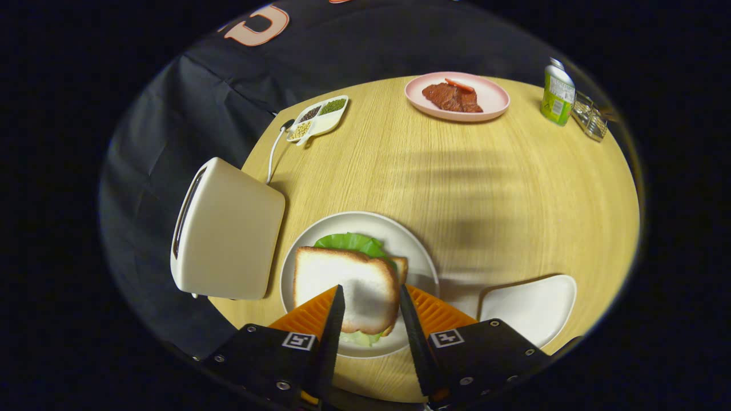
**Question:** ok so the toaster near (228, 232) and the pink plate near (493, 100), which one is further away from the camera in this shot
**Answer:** the pink plate

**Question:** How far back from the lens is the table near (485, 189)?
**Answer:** approximately 20.4 centimetres

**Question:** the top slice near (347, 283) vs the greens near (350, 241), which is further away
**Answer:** the greens

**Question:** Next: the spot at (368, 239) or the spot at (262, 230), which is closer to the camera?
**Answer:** the spot at (368, 239)

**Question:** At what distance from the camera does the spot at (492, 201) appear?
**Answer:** approximately 19.5 centimetres

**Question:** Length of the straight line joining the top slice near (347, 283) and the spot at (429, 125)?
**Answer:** approximately 29.7 centimetres

